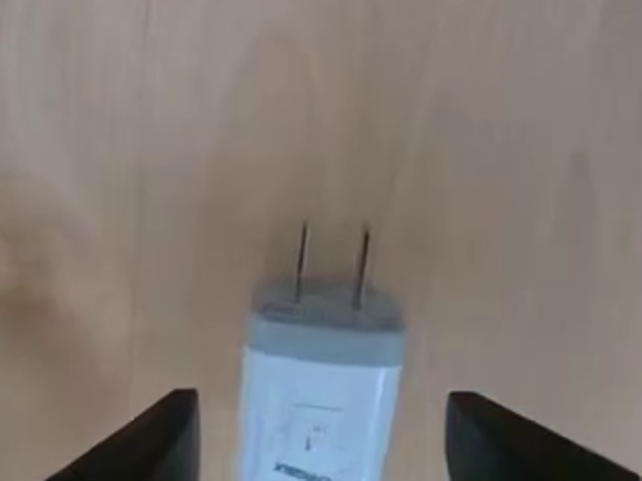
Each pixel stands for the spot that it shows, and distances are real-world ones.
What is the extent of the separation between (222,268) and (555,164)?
0.077 meters

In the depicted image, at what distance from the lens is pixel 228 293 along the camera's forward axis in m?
0.159

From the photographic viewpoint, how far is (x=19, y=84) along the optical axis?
14.8cm

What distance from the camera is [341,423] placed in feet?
0.437

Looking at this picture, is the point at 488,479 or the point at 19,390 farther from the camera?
the point at 19,390

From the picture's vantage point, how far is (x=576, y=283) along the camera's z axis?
163 mm

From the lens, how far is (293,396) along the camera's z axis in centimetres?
13.3

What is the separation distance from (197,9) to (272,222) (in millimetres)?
49

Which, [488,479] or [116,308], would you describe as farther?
[116,308]

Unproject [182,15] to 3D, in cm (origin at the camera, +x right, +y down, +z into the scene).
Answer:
(-3.0, -4.8, 14.7)

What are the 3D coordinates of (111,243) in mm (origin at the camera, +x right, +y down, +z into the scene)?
(-49, 1, 156)

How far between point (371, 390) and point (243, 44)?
3.06 inches

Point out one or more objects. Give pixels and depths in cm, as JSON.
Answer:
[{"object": "small white charger cube", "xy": [321, 346], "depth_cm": 13.3}]

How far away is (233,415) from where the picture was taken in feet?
0.543

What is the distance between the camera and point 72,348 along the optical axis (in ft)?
0.525

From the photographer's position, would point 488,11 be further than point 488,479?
Yes

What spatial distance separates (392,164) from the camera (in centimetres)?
15.5

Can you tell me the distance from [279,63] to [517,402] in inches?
3.84
